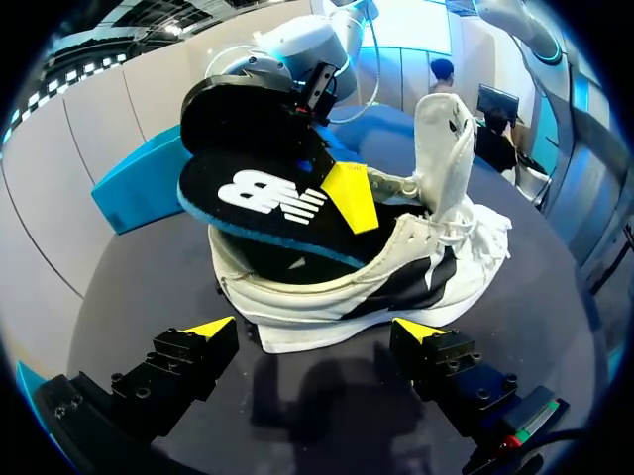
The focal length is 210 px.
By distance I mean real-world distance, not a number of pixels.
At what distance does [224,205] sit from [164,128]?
259.8 cm

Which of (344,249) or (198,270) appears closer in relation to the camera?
(344,249)

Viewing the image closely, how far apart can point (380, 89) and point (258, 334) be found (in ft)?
7.41

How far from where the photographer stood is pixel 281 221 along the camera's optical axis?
9.5 cm

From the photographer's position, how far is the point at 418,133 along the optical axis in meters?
0.13

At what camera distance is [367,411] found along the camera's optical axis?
0.12 m

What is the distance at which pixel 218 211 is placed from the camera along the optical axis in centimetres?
8.1

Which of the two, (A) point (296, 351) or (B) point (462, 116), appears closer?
(B) point (462, 116)

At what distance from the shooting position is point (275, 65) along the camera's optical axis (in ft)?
0.52

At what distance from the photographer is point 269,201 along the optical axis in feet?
0.32

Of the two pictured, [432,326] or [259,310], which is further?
[432,326]

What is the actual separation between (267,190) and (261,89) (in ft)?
0.26

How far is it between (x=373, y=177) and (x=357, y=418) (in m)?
0.18

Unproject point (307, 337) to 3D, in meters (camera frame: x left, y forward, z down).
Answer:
(0.006, 0.149, 0.073)

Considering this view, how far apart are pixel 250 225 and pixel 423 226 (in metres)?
0.09

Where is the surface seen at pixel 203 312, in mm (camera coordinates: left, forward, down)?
(124, 201, 78)

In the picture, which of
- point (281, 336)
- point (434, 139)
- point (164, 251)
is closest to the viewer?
point (434, 139)

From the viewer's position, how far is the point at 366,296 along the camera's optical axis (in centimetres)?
11.8

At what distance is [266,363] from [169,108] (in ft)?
8.76

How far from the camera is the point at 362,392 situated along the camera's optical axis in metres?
0.13

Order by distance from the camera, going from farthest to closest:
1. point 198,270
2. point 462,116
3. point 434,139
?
point 198,270
point 434,139
point 462,116

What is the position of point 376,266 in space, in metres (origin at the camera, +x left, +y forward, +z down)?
(-0.033, 0.107, 0.013)

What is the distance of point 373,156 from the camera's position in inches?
15.64
